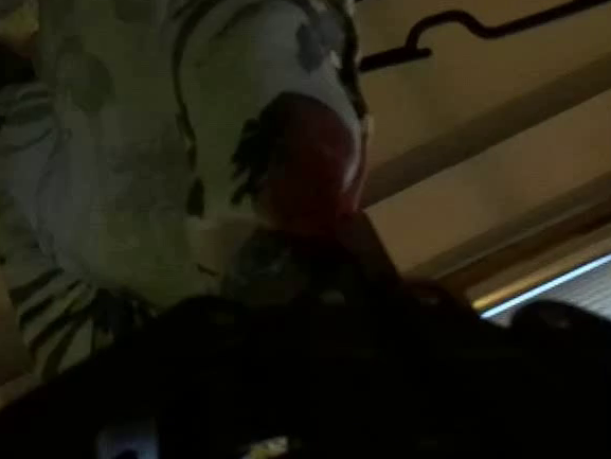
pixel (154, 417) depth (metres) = 0.10
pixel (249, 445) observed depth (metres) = 0.13
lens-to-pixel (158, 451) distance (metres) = 0.11
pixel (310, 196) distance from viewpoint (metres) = 0.17
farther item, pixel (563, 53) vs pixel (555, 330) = pixel (563, 53)
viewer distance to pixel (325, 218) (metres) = 0.16
